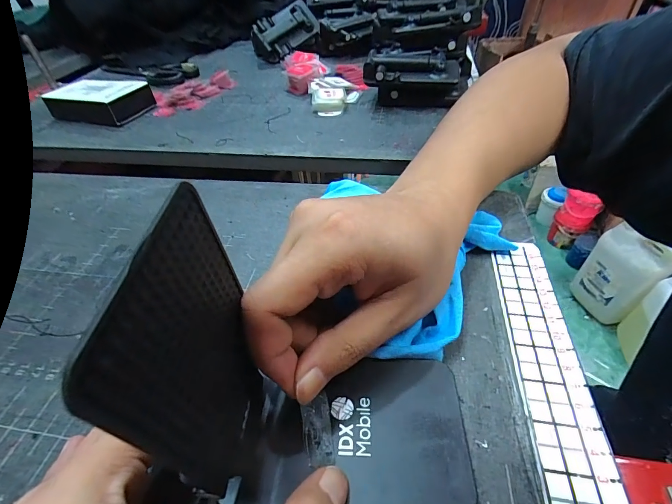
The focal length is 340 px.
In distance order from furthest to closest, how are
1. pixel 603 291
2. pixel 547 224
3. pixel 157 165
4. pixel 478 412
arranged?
pixel 547 224 → pixel 603 291 → pixel 157 165 → pixel 478 412

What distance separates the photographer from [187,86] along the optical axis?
47.0cm

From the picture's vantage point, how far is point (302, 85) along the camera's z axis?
0.453 metres

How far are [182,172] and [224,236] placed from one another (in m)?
0.166

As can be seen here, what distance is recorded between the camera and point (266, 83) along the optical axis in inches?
19.53

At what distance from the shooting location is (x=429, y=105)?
1.325 feet

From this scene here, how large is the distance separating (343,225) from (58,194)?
33.0 centimetres

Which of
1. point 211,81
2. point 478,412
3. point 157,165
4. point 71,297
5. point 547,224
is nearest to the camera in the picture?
point 478,412

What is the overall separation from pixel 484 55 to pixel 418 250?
2.414 m

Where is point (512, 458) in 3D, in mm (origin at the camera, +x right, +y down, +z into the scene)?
(78, 91, 149)

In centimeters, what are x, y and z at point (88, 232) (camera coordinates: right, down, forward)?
(-20.5, -1.6, 28.0)

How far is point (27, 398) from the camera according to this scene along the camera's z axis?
0.598 feet

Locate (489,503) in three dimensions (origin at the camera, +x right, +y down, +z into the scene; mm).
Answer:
(63, 103, 138)

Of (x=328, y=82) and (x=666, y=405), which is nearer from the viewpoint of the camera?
(x=666, y=405)

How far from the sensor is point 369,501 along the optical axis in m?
0.135

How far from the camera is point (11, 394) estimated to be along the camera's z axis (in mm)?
184

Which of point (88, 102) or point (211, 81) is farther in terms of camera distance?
point (211, 81)

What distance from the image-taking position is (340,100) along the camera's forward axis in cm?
41.1

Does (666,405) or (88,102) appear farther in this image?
(88,102)

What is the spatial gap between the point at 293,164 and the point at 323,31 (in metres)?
0.336

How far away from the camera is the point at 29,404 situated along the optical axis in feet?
0.591

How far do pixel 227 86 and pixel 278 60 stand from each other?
0.117 meters

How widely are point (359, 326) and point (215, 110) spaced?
1.306 feet
